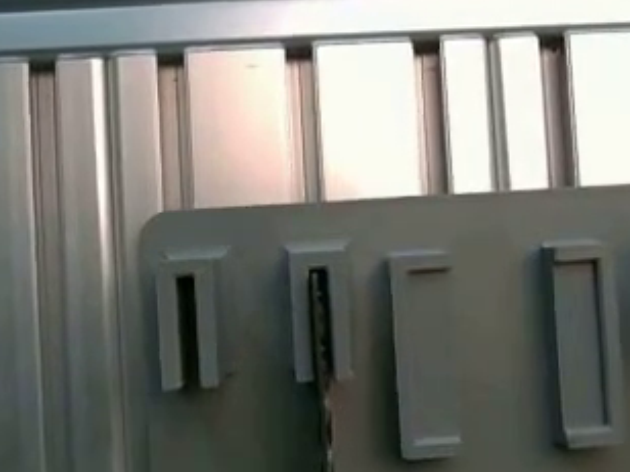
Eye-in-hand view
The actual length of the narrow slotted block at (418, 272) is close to 59 mm.
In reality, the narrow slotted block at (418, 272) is 17 mm wide.
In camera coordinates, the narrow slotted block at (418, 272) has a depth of 236 mm.
